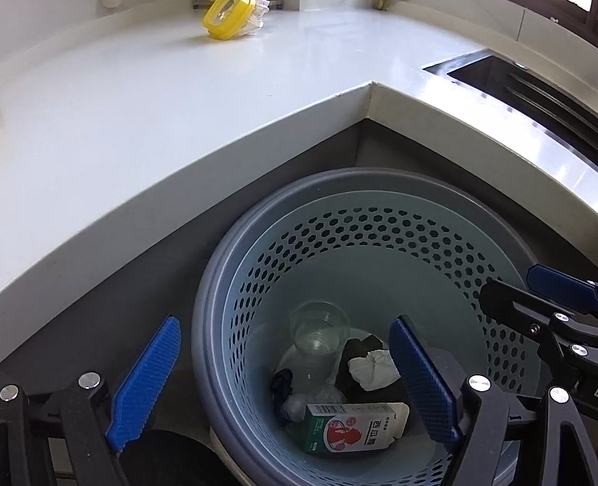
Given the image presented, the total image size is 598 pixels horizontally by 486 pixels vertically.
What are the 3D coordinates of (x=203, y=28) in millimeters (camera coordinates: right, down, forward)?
(-142, -326, 373)

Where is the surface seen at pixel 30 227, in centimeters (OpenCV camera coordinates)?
(-13.4, -0.7, 11.2)

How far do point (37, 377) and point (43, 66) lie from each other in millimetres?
534

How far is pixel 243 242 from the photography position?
0.679ft

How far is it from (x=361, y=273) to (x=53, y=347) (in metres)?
0.296

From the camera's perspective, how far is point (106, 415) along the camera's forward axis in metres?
0.062

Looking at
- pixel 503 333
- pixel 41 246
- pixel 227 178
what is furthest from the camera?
pixel 503 333

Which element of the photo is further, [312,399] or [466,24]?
[466,24]

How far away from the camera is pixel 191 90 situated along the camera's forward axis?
20.6 cm

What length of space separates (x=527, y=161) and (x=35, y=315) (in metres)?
0.321

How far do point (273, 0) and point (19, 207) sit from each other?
592mm

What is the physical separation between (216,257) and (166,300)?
50 mm

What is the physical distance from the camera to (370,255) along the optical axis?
1.051 ft

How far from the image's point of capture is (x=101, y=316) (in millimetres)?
152

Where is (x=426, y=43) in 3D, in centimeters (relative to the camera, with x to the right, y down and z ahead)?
(20.5, -31.1, 38.5)

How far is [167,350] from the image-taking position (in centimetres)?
9.9

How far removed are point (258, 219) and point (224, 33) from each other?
10.04 inches

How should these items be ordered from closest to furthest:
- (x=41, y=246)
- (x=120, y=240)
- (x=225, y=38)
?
(x=41, y=246) < (x=120, y=240) < (x=225, y=38)

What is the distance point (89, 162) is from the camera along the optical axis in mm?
145

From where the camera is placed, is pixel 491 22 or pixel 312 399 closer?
pixel 312 399

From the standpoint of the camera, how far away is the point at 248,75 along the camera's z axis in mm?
227

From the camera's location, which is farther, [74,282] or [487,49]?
[487,49]

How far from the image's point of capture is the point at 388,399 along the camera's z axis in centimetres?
32.8
